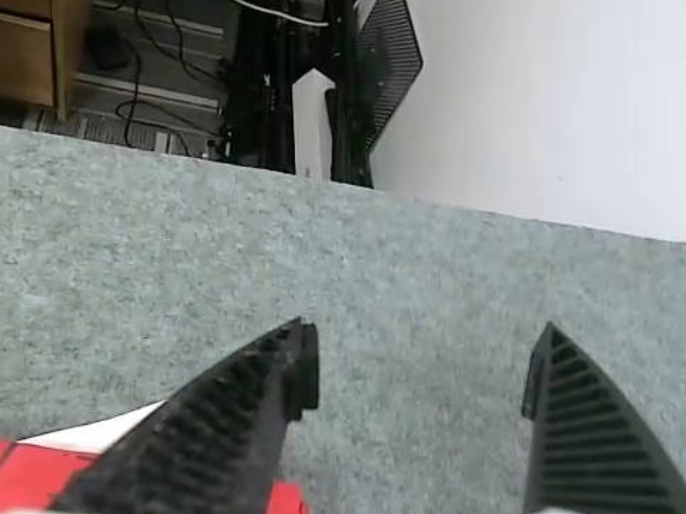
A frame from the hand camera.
The spot at pixel (92, 325) is how far from the camera? -> 33.1cm.
Which one is more distant from the lens: the spot at pixel (552, 61) or the spot at pixel (340, 105)? -> The spot at pixel (340, 105).
how far the spot at pixel (552, 61) from the spot at pixel (225, 28) -> 84.8cm.
The spot at pixel (470, 178) farther than the spot at pixel (51, 177) by? -> 39.9cm.
How far back from the lens is the spot at pixel (243, 119)? -> 113.0cm.
